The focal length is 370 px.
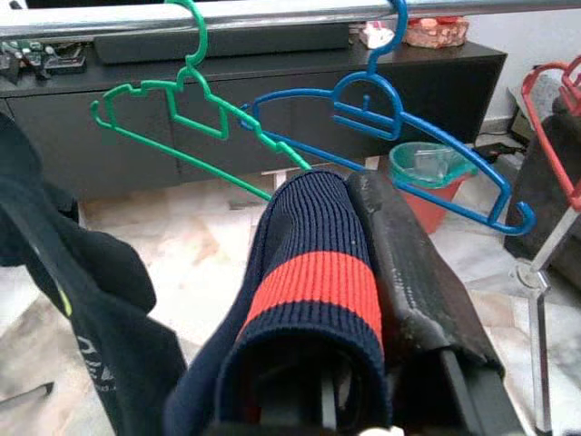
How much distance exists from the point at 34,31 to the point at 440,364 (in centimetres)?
32.9

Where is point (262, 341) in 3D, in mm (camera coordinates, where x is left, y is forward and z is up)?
(6, 77, -27)

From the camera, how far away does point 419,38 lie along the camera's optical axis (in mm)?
1268

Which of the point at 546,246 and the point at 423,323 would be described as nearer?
the point at 423,323

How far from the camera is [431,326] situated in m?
0.082

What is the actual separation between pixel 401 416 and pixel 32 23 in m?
0.328

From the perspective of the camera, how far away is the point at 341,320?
0.077 metres

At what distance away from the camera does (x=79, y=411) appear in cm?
84.6

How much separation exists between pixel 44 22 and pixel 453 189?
1152 mm

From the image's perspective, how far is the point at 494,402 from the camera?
8.0 centimetres

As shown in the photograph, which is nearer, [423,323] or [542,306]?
[423,323]

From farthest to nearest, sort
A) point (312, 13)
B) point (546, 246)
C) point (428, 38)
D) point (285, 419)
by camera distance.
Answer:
point (428, 38), point (546, 246), point (312, 13), point (285, 419)

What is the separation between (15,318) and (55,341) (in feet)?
0.506

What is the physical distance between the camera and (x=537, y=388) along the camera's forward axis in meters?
0.792

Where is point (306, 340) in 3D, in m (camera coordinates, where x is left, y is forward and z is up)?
(-0.003, 0.077, -0.026)

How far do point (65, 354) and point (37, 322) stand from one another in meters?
0.154

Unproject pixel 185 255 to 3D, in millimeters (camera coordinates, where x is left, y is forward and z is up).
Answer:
(350, 1220, -137)

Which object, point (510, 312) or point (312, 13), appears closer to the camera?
point (312, 13)

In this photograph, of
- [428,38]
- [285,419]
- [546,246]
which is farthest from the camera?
[428,38]

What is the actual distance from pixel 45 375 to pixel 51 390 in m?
0.045

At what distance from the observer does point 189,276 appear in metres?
1.150

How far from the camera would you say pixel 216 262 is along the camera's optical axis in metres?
1.199

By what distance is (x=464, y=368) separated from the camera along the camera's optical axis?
82 mm
